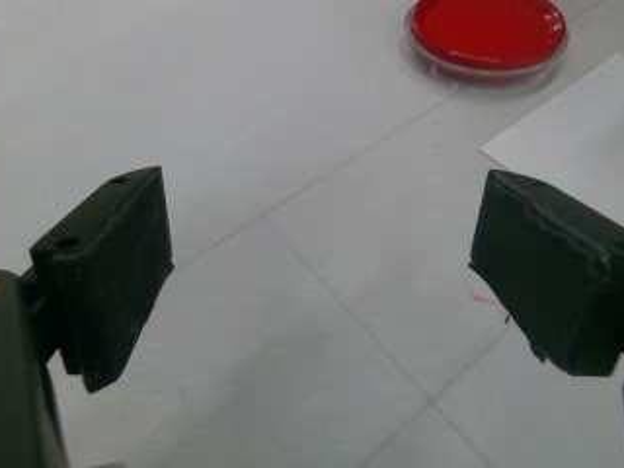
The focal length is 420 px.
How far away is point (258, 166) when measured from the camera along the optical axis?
0.187 meters

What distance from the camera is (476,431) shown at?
126 mm

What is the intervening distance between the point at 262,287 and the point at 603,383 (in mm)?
113

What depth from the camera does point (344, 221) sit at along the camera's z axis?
0.169 metres

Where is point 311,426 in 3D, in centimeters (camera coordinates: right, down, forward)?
(0.0, 5.8, 12.8)

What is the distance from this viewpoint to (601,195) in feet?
0.571

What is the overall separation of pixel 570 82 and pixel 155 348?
22.5 cm

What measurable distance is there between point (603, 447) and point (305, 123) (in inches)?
6.40

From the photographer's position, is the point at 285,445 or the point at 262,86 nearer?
the point at 285,445

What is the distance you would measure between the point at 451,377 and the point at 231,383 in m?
0.070

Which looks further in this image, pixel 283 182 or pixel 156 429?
pixel 283 182

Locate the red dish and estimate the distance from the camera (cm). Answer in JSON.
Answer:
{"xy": [484, 34], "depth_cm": 21.6}

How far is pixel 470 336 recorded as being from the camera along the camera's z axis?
0.143m

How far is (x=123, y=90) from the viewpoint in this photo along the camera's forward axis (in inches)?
8.61

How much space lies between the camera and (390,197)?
0.176 m

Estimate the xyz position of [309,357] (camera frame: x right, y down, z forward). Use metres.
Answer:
(-0.001, 0.041, 0.139)

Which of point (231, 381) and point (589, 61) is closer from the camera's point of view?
point (231, 381)

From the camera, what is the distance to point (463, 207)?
0.566ft

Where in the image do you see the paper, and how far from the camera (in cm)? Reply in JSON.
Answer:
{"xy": [623, 125], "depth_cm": 19.5}
